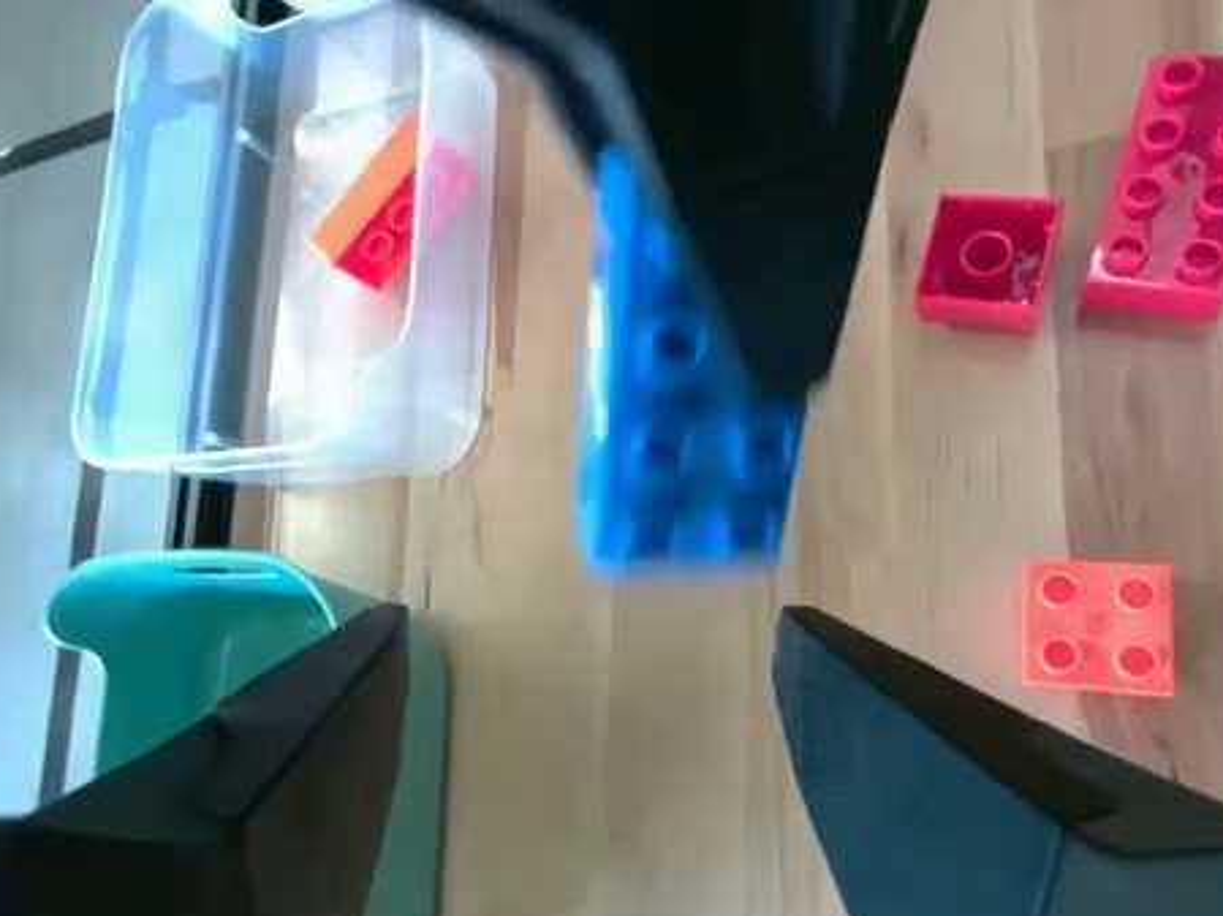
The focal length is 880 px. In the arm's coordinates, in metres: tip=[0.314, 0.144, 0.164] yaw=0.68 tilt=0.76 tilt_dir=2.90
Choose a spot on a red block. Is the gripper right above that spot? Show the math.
Red block: at (1213, 99)
Where the gripper would land: (862, 684)
Gap right in the picture ~ 0.102 m
Gap up in the picture ~ 0.144 m
Picture right, in the arm's axes = (cos(yaw), sin(yaw)) = (cos(0.68), sin(0.68)) = (0.778, 0.629)
Picture up, in the arm's axes = (-sin(yaw), cos(yaw)) = (-0.629, 0.778)
Move = gap right * picture right + gap up * picture up = 0.102 * (0.778, 0.629) + 0.144 * (-0.629, 0.778) = (-0.011, 0.176) m
Target = tip + move = (0.314, 0.144) + (-0.011, 0.176) = (0.303, 0.320) m
Length of the move = sqrt((-0.011)**2 + 0.176**2) = 0.176 m
Lined up (within 0.02 m)? 0.176 >= 0.02, so no
